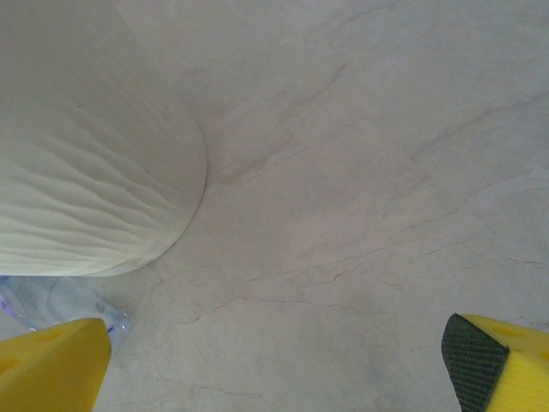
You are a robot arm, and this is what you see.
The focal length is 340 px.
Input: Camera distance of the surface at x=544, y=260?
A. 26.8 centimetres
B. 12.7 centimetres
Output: A
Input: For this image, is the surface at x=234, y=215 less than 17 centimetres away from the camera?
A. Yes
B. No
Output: B
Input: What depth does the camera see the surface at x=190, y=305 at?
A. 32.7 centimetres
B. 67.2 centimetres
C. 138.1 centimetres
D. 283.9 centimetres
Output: A
